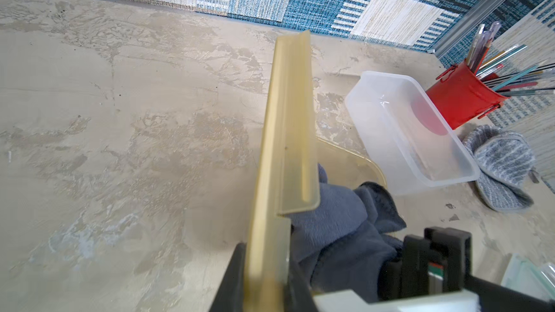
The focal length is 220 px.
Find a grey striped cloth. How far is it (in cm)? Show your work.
Position in the image: (499, 147)
Opposite edges: (491, 126), (517, 211)
Span in pixels = √((517 - 491)² + (211 - 126)²) = 89 px
Physical span ≈ 16.8 cm
Depth = focal length × physical span / span in pixels = 220 × 16.8 / 89 = 41.5 cm
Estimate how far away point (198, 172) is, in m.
0.254
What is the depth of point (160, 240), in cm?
20.7
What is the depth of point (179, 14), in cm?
39.6
